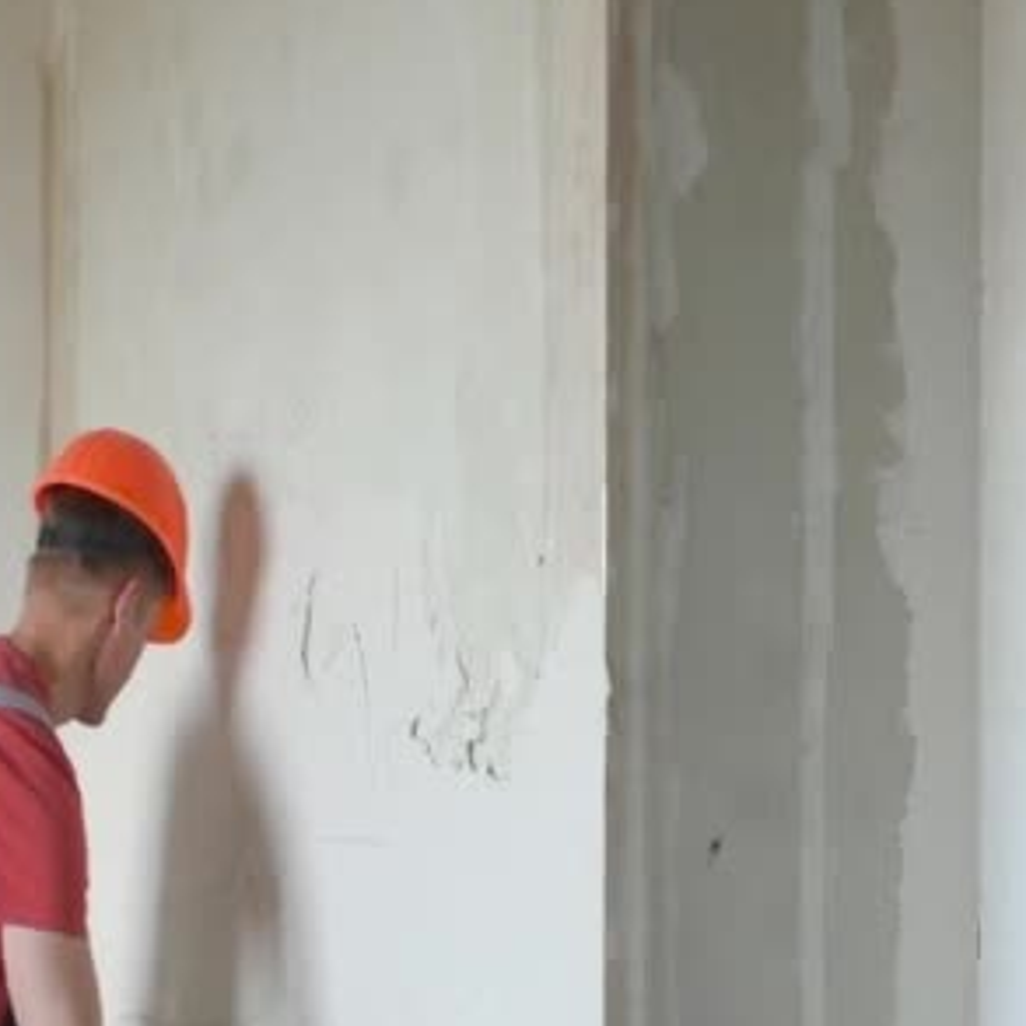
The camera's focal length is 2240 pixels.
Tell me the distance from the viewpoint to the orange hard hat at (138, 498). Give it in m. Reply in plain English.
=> 2.53 meters from the camera.
